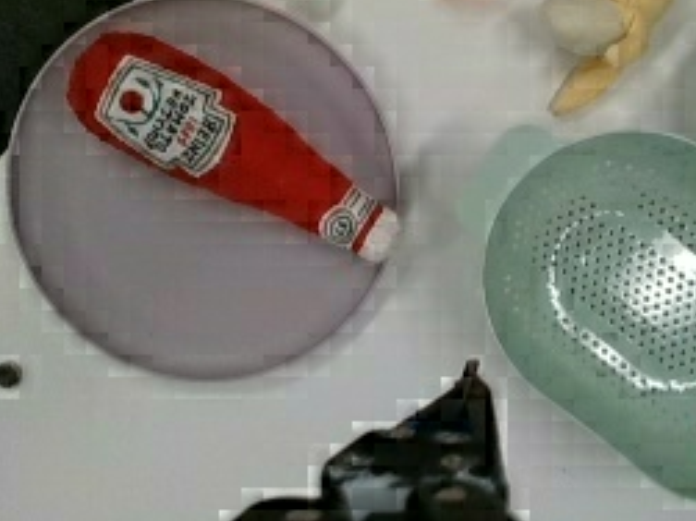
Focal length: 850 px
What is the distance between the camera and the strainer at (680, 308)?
527mm.
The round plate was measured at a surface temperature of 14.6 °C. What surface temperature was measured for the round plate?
The round plate's surface temperature was measured at 14.6 °C.
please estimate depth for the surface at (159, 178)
587mm.
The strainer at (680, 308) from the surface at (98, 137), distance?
395mm.
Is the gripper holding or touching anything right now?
The gripper isn't holding or touching anything that can be seen.
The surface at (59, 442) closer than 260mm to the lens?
No.
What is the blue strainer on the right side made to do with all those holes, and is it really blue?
It's green, not blue; the holes drain liquid.
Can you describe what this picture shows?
A red toy ketchup bottle lies on a round greyish-purple plate on a white surface, with a green strainer to the right, a yellowish object at the top and a black gripper at the bottom.
